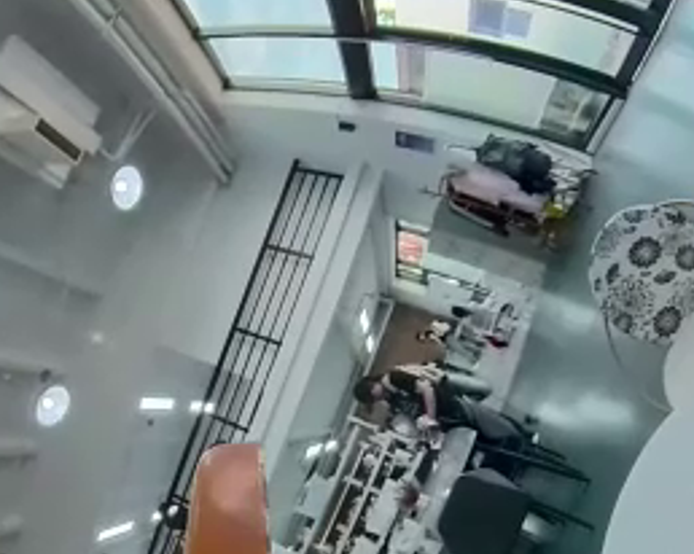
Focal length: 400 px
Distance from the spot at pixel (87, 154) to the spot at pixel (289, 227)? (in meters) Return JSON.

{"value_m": 2.85}

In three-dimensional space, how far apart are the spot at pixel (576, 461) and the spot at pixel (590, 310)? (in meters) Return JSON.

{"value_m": 1.34}

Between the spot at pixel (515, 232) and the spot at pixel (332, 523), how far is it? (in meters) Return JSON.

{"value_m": 4.22}

